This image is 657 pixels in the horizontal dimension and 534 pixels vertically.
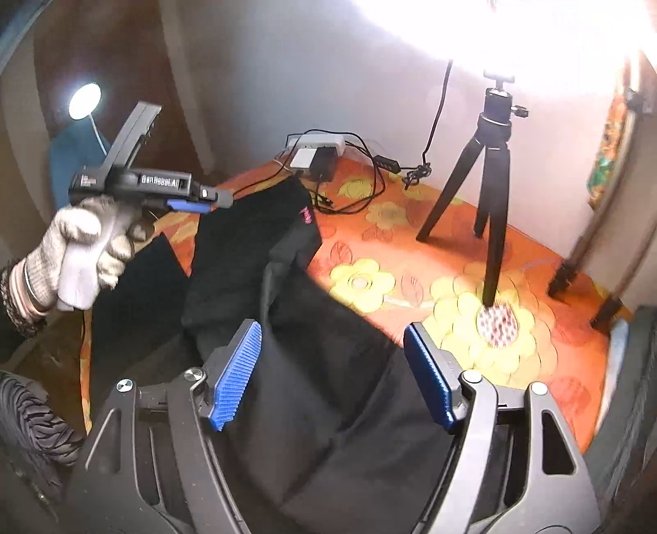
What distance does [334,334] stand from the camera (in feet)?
0.727

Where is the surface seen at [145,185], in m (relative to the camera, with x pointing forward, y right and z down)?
(0.161, -0.150, -0.061)

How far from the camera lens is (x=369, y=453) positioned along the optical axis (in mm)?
148

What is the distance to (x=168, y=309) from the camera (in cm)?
27.1

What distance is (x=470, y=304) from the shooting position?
234 mm

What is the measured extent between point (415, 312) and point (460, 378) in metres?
0.175

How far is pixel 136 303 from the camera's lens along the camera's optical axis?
11.19 inches

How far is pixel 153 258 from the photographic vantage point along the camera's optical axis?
358 millimetres

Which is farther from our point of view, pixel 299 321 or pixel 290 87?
pixel 290 87

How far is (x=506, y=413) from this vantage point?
54 millimetres

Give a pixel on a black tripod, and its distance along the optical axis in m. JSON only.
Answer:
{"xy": [488, 172], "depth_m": 0.179}

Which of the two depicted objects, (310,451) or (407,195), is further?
(407,195)

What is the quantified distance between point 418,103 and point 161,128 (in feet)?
5.202

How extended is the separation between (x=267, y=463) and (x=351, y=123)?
20.77 inches

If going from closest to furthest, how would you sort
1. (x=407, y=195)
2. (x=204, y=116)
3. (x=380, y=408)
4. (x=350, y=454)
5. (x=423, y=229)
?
(x=350, y=454) < (x=380, y=408) < (x=423, y=229) < (x=407, y=195) < (x=204, y=116)

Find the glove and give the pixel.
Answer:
(47, 264)

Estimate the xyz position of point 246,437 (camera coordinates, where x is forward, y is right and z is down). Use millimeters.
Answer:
(156, -65, 139)

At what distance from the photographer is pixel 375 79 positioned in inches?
13.27

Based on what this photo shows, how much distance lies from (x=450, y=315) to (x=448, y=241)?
0.374ft
